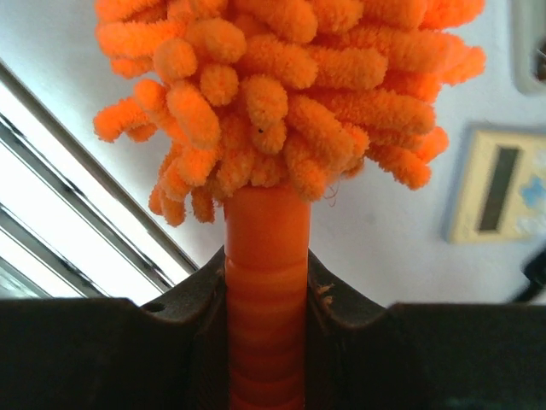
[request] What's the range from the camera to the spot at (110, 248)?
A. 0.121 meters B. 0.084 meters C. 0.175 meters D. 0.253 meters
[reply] C
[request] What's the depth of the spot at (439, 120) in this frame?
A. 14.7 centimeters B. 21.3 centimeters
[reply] B
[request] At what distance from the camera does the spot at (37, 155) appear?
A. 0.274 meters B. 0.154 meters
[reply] B
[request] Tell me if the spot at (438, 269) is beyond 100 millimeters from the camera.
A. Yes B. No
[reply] A
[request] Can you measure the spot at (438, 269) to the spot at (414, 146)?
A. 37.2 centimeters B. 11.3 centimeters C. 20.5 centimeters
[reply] C
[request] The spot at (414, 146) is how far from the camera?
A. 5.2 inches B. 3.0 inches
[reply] B
